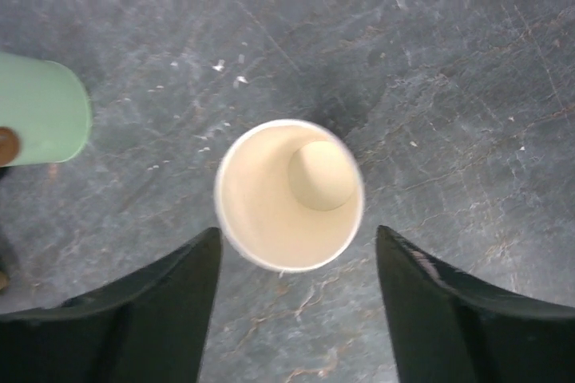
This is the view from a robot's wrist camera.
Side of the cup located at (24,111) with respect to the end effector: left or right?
left
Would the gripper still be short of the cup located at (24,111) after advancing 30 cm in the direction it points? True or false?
false
